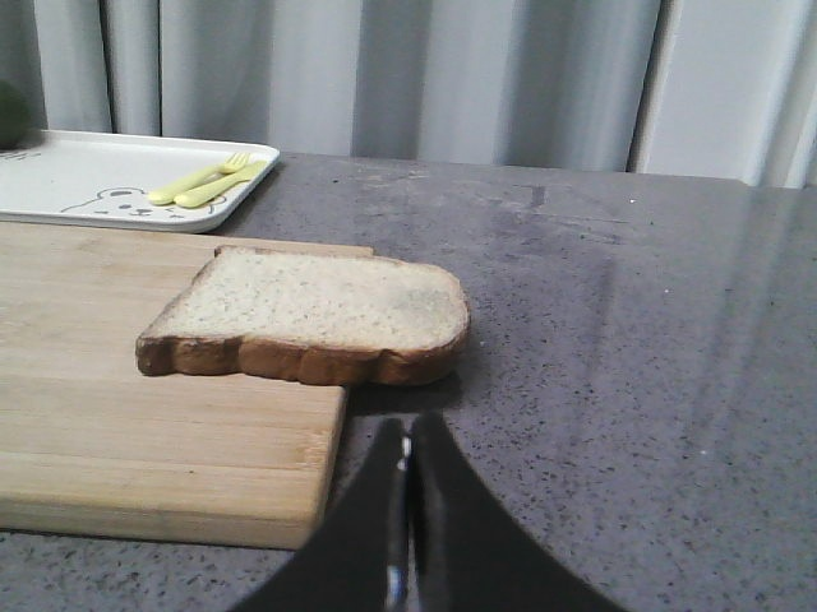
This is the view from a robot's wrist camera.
### lateral delta fingertips to the bread near (313, 315)
left 4.6 centimeters

### From the camera, how far is the bread near (313, 315)?
28.5 centimeters

